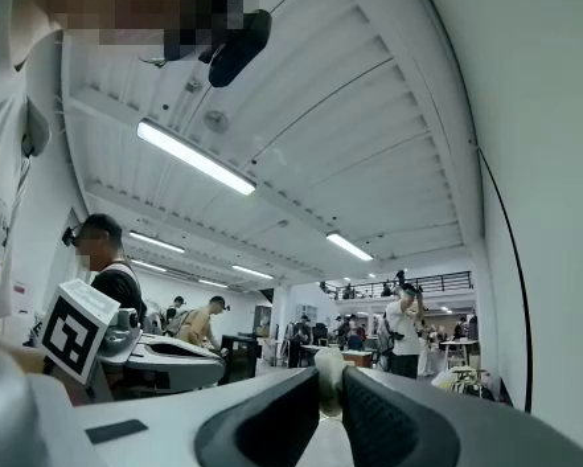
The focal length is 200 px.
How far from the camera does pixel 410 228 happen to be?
2.919 metres

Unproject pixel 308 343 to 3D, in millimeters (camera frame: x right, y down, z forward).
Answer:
(384, 2943, 4842)

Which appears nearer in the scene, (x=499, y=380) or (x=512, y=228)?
(x=512, y=228)

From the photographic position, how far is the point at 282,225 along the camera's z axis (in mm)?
3509

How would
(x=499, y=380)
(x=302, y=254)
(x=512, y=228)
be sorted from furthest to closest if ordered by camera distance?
(x=302, y=254) → (x=499, y=380) → (x=512, y=228)

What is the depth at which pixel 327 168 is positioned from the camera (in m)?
2.196

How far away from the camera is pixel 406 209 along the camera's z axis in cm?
252.8

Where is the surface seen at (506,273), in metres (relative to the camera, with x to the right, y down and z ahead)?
(1.562, 0.223, 0.922)

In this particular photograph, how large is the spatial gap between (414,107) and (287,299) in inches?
192.41

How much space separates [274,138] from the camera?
6.417 feet

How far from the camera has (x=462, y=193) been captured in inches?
63.42

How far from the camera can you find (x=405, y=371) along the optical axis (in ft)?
4.798

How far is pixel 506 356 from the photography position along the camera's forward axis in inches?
33.92

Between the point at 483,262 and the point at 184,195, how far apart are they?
4.462m

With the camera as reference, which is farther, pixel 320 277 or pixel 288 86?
pixel 320 277

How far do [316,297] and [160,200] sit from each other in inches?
172.26

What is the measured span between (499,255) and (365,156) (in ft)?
5.273
